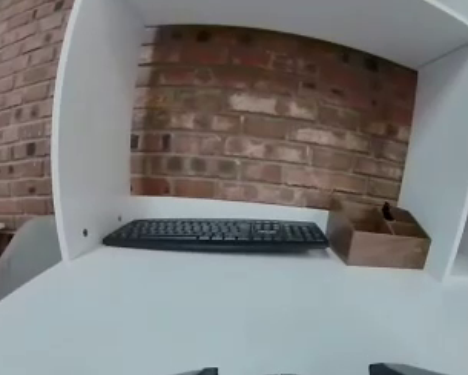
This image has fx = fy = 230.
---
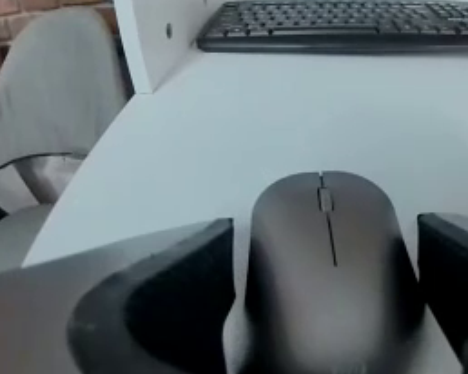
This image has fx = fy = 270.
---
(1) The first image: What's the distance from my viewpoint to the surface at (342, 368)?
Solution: 15cm.
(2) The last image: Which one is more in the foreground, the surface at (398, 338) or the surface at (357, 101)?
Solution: The surface at (398, 338).
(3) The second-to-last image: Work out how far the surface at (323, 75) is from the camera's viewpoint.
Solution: 61cm.
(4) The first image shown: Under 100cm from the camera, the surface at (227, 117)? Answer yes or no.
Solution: Yes.
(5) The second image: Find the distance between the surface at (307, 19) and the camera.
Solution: 26cm.
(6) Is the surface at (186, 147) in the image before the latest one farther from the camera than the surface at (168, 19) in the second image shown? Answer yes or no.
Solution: Yes.
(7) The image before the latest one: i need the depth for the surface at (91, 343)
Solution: 19cm.
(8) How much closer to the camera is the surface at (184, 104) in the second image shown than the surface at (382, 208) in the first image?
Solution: 25cm.
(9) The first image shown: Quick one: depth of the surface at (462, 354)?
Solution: 13cm.
